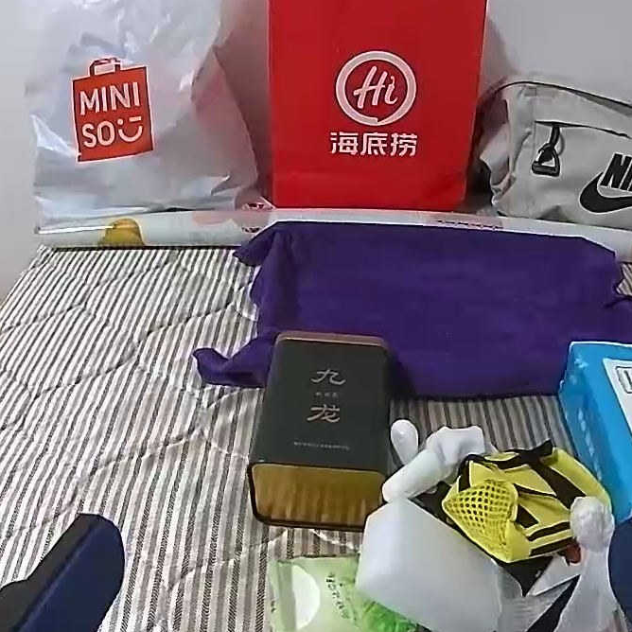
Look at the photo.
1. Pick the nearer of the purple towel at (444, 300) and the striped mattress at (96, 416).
The striped mattress
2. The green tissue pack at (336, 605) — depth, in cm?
28.4 cm
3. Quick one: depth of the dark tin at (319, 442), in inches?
12.8 in
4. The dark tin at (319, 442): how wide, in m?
0.077 m
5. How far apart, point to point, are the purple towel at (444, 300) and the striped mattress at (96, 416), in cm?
32.7 cm
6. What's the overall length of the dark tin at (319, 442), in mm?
130 mm
